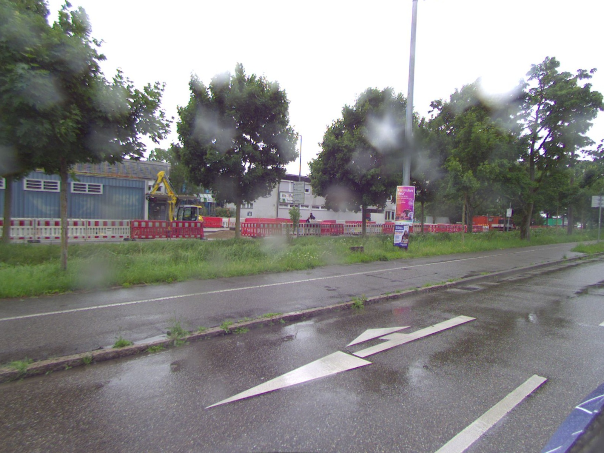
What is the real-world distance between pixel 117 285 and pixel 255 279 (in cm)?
305

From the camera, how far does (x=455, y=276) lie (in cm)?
1005

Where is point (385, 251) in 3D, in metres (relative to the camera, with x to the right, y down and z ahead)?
(3.10, 0.88, 14.11)

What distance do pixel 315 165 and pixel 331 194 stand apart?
2.20 metres

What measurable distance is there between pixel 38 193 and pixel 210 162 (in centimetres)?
1713

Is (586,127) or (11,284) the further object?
(586,127)

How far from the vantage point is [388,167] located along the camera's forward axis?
915 inches

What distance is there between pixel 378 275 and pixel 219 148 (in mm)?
11014

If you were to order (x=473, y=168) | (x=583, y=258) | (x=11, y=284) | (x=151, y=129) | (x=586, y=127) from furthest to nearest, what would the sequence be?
(x=586, y=127)
(x=473, y=168)
(x=583, y=258)
(x=151, y=129)
(x=11, y=284)

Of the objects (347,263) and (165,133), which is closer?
(165,133)

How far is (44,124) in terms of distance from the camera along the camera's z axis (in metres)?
6.28

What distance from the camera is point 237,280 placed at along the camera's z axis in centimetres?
851

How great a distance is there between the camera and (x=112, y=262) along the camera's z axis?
810 cm

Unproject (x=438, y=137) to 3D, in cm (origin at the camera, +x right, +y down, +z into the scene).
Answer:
(1097, -693, 3069)

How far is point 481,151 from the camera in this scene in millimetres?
20743

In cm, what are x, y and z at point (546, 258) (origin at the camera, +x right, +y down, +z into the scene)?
(1010, 129, 1595)

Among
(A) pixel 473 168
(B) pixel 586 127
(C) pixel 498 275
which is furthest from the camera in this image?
(B) pixel 586 127

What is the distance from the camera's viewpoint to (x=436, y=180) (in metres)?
33.6

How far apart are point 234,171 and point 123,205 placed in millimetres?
16521

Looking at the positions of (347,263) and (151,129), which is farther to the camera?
(347,263)

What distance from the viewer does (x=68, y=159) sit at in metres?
7.33

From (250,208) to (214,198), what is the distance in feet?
91.4

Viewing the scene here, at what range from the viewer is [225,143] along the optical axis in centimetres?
1884
